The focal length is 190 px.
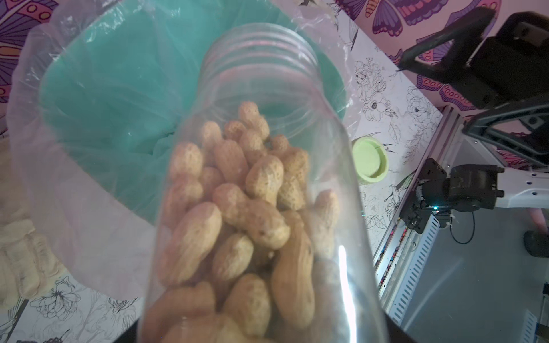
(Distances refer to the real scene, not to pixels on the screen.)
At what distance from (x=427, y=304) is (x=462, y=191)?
10.66 inches

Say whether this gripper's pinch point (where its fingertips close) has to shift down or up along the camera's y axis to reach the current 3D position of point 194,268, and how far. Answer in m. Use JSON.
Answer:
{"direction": "up", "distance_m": 0.030}

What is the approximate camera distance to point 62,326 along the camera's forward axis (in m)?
0.302

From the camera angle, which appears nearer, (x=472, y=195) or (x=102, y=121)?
(x=102, y=121)

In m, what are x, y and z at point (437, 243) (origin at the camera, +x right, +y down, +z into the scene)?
(0.453, 0.186, 0.506)

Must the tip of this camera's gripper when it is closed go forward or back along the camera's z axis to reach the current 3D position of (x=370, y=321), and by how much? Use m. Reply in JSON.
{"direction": "back", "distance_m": 0.030}

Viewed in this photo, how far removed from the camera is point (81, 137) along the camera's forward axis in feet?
0.458

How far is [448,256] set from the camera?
508 millimetres

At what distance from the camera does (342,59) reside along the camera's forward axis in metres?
0.185

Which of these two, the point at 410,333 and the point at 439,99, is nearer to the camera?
the point at 410,333

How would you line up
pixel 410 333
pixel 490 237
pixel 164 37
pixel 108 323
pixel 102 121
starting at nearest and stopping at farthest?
1. pixel 102 121
2. pixel 164 37
3. pixel 108 323
4. pixel 410 333
5. pixel 490 237

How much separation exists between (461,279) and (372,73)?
22.44 inches

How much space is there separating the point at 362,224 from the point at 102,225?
18.79 inches

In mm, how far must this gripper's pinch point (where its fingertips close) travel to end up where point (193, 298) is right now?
63

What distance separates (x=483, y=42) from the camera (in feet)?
0.641

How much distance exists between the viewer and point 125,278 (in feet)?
0.369

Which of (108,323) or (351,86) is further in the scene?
(108,323)

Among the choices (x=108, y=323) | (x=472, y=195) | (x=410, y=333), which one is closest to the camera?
(x=108, y=323)

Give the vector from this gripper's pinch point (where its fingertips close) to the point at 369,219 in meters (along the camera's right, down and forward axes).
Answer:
(0.256, 0.067, 0.377)

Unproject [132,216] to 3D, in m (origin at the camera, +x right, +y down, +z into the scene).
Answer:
(-0.086, 0.029, 0.125)

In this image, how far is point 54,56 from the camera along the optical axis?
0.130 m

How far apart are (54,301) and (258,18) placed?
0.488 meters

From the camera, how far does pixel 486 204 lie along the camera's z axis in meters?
0.389

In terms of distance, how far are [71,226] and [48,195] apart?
2.5cm

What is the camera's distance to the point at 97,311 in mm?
316

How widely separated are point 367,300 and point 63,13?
237 millimetres

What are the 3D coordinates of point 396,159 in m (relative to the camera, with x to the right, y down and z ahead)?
(0.356, -0.021, 0.523)
